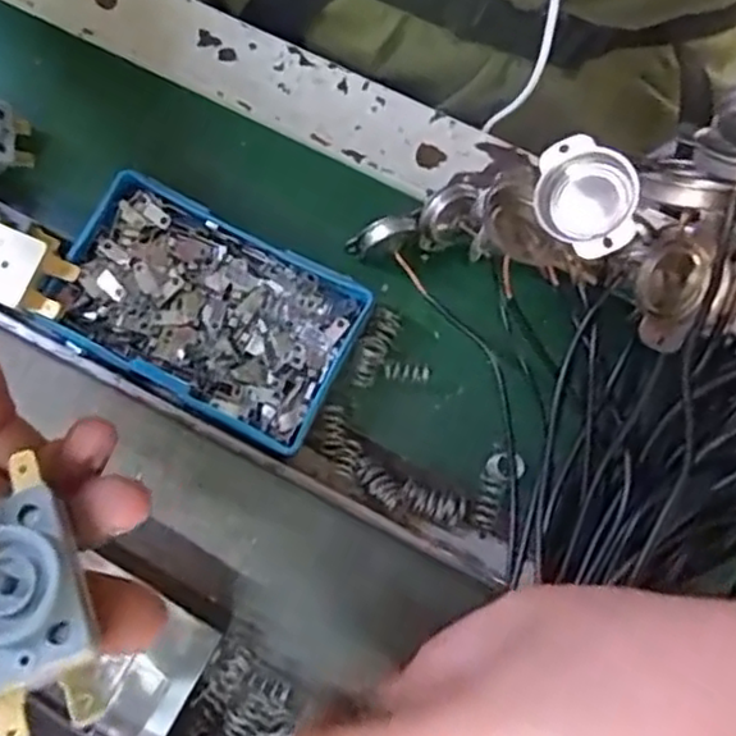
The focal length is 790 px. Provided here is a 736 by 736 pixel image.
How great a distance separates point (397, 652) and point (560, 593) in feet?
0.282

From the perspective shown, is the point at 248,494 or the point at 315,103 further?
the point at 315,103

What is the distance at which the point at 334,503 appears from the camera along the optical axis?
291 millimetres

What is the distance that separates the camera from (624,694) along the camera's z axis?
0.176 metres

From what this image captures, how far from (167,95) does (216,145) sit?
3.1 cm

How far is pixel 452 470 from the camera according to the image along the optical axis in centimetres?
32.8

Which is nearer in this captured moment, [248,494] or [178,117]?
[248,494]

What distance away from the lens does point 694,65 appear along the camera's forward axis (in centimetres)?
38.0

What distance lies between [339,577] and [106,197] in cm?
16.8

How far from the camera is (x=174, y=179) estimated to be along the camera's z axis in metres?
0.327

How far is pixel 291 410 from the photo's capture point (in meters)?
0.306

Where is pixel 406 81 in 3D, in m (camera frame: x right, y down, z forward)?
(0.016, -0.132, 0.354)

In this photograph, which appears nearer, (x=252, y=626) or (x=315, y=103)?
(x=252, y=626)

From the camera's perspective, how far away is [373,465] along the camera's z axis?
31.2cm

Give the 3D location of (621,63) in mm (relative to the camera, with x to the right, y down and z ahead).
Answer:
(115, -143, 367)

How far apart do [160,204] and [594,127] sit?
20.4cm

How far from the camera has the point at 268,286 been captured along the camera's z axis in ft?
1.038

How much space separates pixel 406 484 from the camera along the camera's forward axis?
313mm

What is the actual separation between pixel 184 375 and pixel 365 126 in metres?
0.132

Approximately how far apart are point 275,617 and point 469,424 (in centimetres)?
10.7

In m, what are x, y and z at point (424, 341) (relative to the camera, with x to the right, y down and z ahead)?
(0.021, -0.013, 0.333)
